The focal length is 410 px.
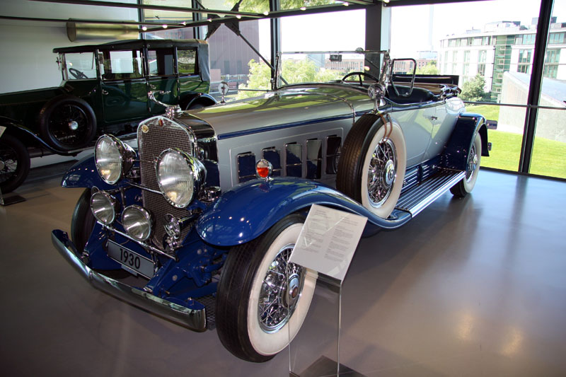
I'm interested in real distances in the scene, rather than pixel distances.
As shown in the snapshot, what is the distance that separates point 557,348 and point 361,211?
4.75 ft

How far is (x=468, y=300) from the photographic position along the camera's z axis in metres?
3.08

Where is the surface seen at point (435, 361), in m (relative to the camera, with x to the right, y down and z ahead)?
(0.90, 1.02, 2.44)

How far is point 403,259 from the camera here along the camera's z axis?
3703 mm

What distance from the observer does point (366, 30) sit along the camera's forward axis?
7.48 metres

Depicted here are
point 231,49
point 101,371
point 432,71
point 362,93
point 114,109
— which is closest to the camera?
point 101,371

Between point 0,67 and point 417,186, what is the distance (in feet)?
24.5

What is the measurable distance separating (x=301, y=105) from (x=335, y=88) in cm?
83

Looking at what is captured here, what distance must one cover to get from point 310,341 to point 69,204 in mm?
3927

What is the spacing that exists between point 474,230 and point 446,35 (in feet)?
18.4

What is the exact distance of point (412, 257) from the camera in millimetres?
3740

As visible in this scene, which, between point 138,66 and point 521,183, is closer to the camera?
point 521,183

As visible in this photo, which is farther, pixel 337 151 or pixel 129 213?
pixel 337 151

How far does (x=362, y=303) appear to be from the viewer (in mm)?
3035

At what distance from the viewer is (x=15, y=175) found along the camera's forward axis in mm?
5707

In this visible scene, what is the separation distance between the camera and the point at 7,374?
2350 mm

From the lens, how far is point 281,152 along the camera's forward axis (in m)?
3.17

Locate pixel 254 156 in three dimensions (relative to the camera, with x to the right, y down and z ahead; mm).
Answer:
(-206, -228, 2973)

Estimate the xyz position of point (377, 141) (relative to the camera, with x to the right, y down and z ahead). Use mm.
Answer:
(706, -349, 3096)

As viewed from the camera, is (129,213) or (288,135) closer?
(129,213)

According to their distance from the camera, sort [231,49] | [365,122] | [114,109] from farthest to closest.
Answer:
[231,49]
[114,109]
[365,122]

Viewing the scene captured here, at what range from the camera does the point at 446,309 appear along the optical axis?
297 cm

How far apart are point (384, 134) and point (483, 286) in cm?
143
